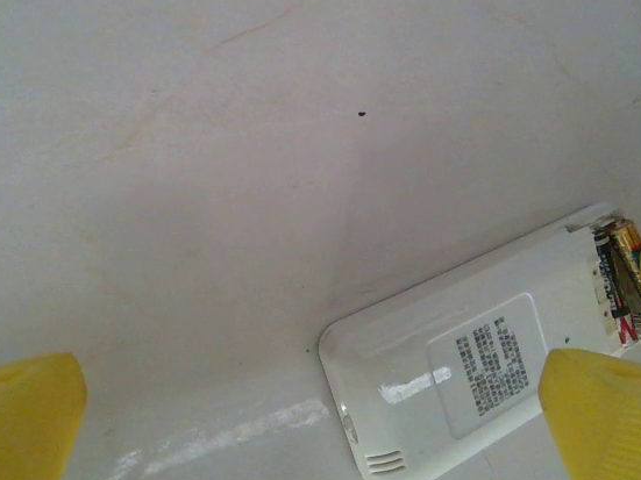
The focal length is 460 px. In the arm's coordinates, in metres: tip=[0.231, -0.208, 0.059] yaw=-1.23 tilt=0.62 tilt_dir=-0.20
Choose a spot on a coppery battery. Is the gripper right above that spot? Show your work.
Coppery battery: pixel (626, 240)
Spot straight below the gripper: (259, 332)
Offset right in the picture ~ 0.131 m
Offset up in the picture ~ 0.026 m
Picture right, in the arm's axes = (cos(yaw), sin(yaw)) = (cos(-1.23), sin(-1.23)) = (0.334, -0.942)
Picture up, in the arm's axes = (-sin(yaw), cos(yaw)) = (0.942, 0.334)
Move = offset right * picture right + offset up * picture up = 0.131 * (0.334, -0.942) + 0.026 * (0.942, 0.334) = (0.068, -0.115) m
New position = tip + move = (0.231, -0.208) + (0.068, -0.115) = (0.299, -0.323) m
Distance to move = sqrt(0.068**2 + (-0.115)**2) = 0.134 m
Lined up (within 0.02 m)? 0.134 >= 0.02, so no
